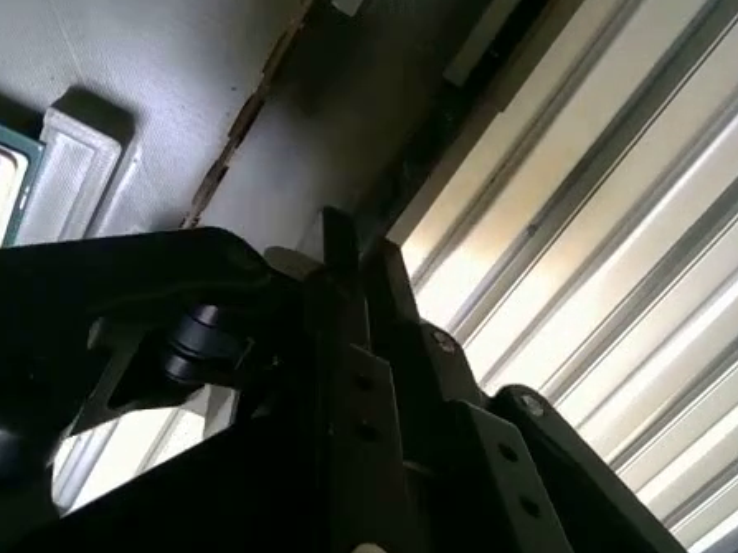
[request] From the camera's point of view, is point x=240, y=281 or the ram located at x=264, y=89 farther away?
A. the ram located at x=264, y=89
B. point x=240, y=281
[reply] A.
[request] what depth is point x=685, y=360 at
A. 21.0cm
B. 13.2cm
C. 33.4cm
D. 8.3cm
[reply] A.
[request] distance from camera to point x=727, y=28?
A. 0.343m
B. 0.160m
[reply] B.
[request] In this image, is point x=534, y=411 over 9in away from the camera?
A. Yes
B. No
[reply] B.
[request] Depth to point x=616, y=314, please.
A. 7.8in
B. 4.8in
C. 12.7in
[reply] A.
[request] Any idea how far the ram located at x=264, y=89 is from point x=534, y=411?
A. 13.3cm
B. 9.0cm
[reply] B.
